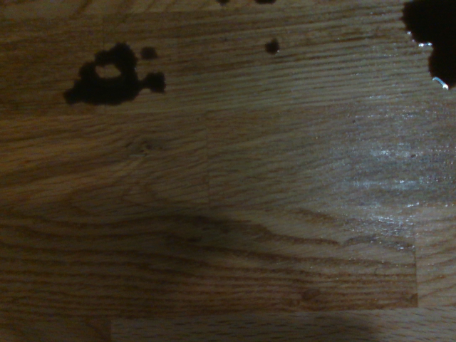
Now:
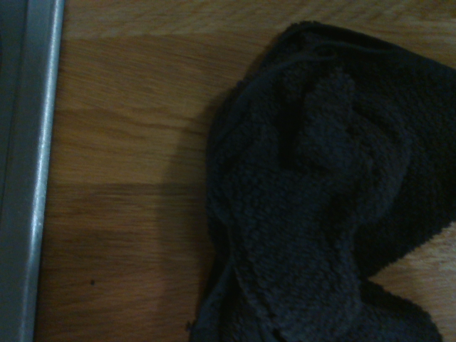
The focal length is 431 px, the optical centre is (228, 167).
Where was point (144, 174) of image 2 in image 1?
out of view
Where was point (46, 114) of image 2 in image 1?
out of view
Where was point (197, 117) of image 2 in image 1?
out of view
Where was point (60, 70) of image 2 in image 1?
out of view
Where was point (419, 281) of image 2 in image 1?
out of view
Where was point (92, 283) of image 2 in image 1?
out of view
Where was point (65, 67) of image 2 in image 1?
out of view
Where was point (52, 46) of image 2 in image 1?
out of view
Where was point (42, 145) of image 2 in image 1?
out of view
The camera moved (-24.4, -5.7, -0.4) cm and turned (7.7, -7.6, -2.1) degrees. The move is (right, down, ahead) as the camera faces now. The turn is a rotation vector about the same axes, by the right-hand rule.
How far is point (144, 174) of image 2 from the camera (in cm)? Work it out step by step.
In image 1: out of view, so can't triangulate
Estimated depth ≈ 28.3 cm
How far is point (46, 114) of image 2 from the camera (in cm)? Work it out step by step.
In image 1: out of view, so can't triangulate
Estimated depth ≈ 29.4 cm
